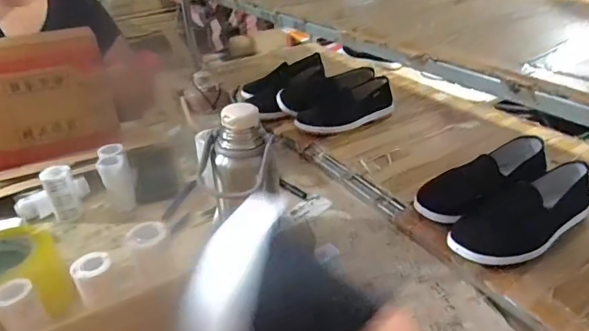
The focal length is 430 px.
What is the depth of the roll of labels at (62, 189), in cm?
75.0
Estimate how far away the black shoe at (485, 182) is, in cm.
69.8
